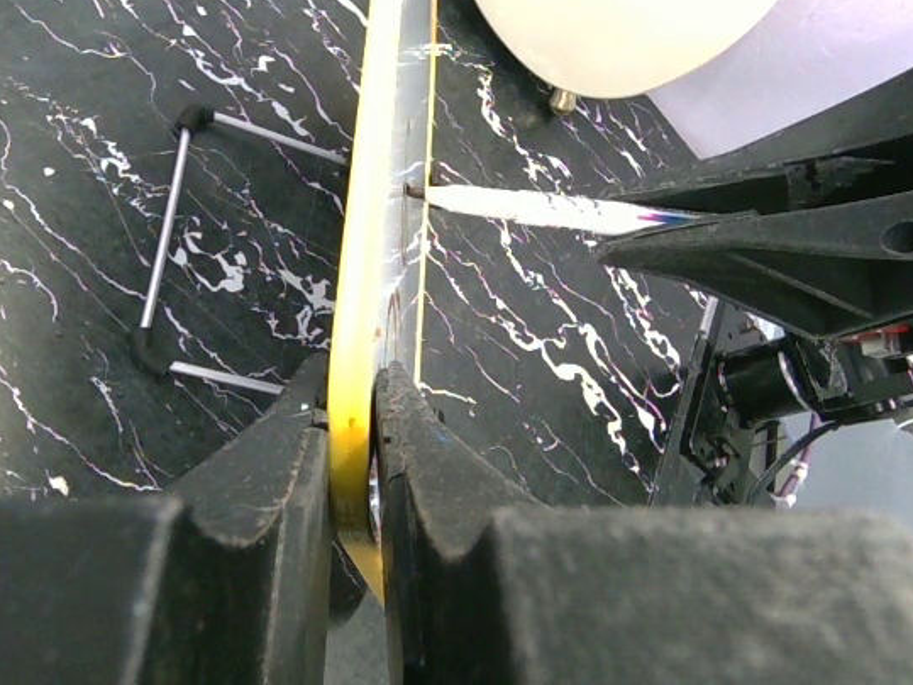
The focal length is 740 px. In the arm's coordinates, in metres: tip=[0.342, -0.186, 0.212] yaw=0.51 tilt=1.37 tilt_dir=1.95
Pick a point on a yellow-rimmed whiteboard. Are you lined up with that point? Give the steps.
Yellow-rimmed whiteboard: pixel (385, 217)
Spot straight below the gripper: (75, 507)
Gap right in the image ~ -0.013 m (as if seen from straight overhead; perspective puts the point's pixel right of the landing spot)
Gap up in the image ~ 0.018 m
Image right, in the arm's axes = (cos(yaw), sin(yaw)) = (cos(0.51), sin(0.51)) = (0.873, 0.488)
Image up, in the arm's axes = (-sin(yaw), cos(yaw)) = (-0.488, 0.873)
Move = gap right * image right + gap up * image up = -0.013 * (0.873, 0.488) + 0.018 * (-0.488, 0.873) = (-0.020, 0.009) m
New position = tip + move = (0.342, -0.186) + (-0.020, 0.009) = (0.322, -0.177) m
Length of the move = sqrt((-0.020)**2 + 0.009**2) = 0.022 m
Lined up (within 0.02 m)? 0.022 >= 0.02, so no
